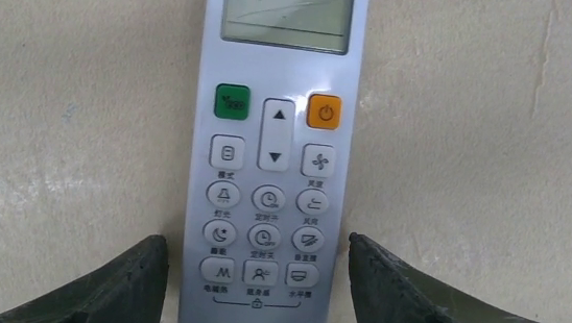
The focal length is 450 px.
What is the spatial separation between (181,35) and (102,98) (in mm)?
32

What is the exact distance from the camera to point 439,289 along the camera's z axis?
97mm

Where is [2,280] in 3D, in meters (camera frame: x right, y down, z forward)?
(-0.094, 0.040, 0.144)

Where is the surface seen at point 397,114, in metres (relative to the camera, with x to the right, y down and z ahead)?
(0.037, -0.016, 0.155)

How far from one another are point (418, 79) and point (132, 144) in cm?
9.7

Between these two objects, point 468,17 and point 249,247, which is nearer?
point 249,247

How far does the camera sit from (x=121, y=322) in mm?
96

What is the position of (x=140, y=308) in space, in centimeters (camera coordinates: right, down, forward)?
(-3.6, 3.7, 11.0)

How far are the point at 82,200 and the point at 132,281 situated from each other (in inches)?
2.10

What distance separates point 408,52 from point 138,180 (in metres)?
0.099

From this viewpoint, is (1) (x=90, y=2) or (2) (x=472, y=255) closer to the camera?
(1) (x=90, y=2)

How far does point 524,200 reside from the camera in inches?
6.49

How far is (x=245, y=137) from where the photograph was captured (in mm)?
129

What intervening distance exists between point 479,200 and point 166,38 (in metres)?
0.120

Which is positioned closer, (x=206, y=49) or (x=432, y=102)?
(x=206, y=49)

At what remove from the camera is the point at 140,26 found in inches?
5.52

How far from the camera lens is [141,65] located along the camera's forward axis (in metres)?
0.142

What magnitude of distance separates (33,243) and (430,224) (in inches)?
5.30

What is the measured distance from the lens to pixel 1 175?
14.0 cm

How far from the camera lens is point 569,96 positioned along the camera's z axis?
0.162 meters

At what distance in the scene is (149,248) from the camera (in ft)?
0.404
